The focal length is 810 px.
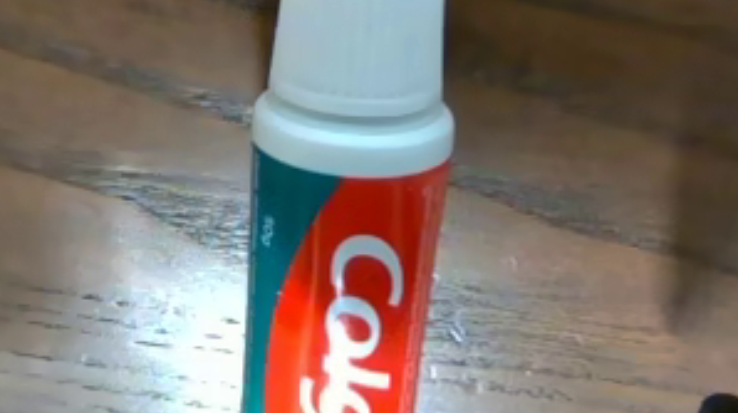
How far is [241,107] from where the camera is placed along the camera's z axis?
9.8cm

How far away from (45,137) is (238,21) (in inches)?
1.14

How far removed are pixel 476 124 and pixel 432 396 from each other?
0.041 meters

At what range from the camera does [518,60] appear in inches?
3.86

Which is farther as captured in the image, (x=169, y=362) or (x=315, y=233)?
(x=169, y=362)

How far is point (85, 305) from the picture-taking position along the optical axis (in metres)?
0.108

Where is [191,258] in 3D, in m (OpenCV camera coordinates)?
(-0.024, 0.007, 0.106)

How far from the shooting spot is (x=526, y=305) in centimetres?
11.2

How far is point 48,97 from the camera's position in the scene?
9.6 cm

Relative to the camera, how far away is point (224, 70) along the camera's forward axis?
0.315 feet

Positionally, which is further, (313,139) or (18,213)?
(18,213)

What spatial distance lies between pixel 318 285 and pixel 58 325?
46mm

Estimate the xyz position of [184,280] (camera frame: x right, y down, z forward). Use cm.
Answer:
(-2.5, 1.0, 10.7)

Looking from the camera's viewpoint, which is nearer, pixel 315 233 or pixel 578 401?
pixel 315 233

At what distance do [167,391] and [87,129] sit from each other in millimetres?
40

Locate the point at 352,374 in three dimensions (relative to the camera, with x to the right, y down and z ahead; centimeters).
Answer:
(-0.2, 1.8, 8.9)

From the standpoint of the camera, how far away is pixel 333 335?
0.087 meters

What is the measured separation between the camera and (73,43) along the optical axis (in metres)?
0.093

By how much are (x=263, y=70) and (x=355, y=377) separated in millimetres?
37

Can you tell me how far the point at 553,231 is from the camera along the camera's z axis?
0.108 m
